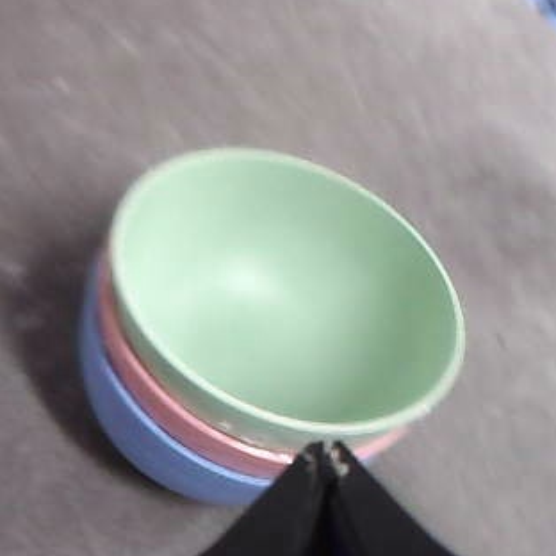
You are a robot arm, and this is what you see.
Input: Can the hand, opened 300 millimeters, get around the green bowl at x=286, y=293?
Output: Yes
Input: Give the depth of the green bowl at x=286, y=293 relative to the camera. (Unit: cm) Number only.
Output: 41
